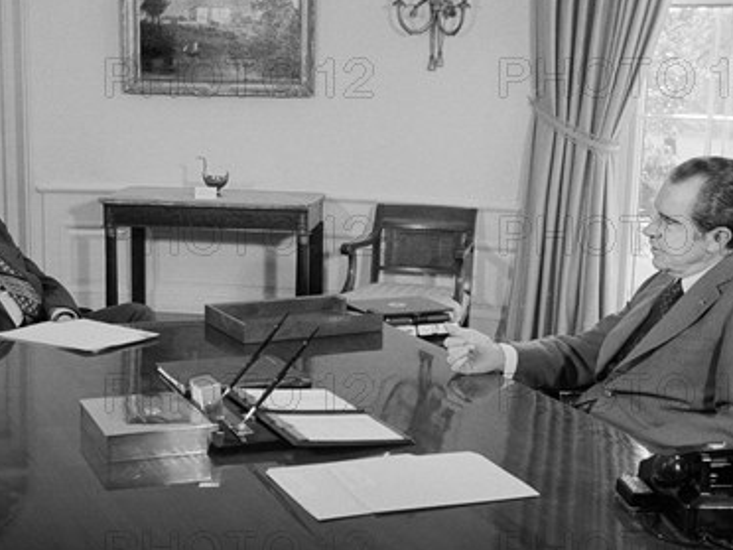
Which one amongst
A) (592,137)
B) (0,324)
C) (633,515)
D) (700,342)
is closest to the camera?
(633,515)

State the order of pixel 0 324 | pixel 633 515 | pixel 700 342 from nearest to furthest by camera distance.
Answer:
pixel 633 515, pixel 700 342, pixel 0 324

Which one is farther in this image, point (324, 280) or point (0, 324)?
point (324, 280)

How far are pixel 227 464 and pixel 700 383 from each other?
1.21 meters

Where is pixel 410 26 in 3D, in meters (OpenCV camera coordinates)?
(0.24, -1.33, 6.26)

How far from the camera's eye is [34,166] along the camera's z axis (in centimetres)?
647

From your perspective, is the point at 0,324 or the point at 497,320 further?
the point at 497,320

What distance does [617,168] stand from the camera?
5.93 metres

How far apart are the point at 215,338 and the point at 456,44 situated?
3.59 m

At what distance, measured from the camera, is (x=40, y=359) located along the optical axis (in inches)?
108

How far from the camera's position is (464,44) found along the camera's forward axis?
20.4 ft

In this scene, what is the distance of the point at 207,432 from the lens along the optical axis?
2055 mm

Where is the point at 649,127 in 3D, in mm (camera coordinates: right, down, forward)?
(1403, -734, 5875)

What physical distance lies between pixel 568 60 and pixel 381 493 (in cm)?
438

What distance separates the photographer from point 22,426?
7.11 ft

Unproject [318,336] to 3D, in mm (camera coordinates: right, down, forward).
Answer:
(-129, 162, 3078)

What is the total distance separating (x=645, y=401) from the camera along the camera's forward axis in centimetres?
272

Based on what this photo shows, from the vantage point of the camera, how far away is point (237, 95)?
6.41 m

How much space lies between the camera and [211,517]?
67.5 inches

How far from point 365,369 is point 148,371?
1.66 ft

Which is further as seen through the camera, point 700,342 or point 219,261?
point 219,261

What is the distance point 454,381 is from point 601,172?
343cm

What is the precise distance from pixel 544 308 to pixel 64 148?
280 centimetres
